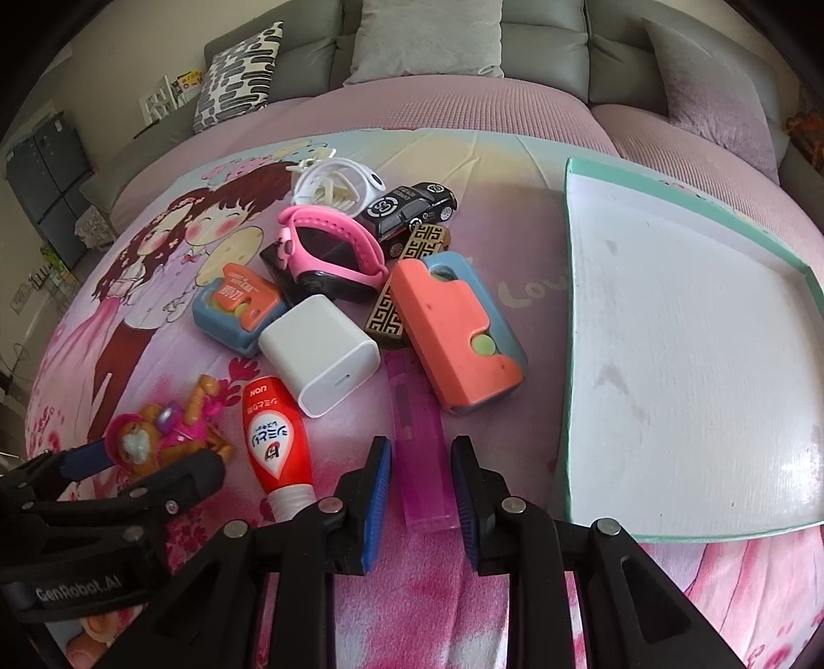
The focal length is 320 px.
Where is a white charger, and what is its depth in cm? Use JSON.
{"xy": [322, 356], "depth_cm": 12.5}
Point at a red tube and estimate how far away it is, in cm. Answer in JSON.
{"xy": [273, 421], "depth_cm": 12.0}
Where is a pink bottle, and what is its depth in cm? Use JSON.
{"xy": [418, 446], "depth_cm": 11.8}
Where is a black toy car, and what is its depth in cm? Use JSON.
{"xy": [390, 219], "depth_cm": 17.1}
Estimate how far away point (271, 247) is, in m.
0.170
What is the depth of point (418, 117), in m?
0.347
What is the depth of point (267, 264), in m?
0.167
